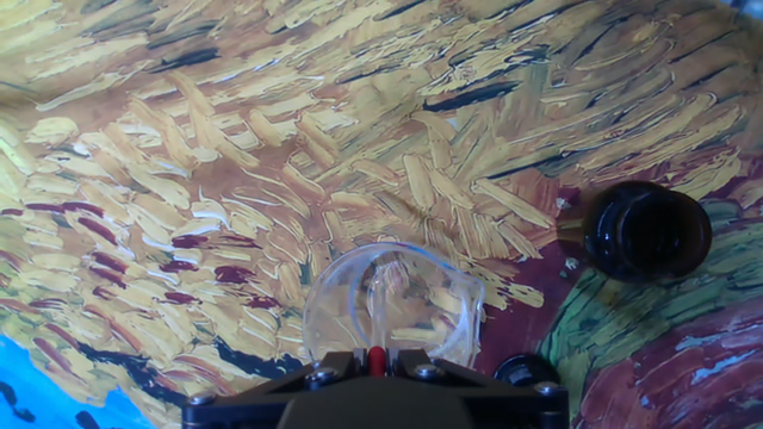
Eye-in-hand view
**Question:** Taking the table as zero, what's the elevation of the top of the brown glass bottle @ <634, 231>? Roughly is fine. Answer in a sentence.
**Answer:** Its top is 0.10 m up.

